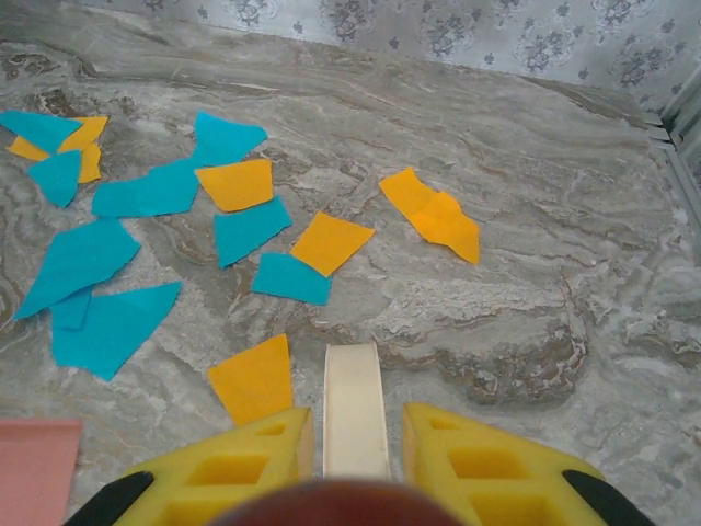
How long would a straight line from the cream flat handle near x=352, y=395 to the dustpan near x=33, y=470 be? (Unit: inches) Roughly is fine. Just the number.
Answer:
10
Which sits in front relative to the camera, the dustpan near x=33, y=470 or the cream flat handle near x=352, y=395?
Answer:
cream flat handle
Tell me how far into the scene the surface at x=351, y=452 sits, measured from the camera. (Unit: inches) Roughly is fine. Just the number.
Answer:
3
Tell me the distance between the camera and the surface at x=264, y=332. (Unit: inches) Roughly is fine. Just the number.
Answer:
12
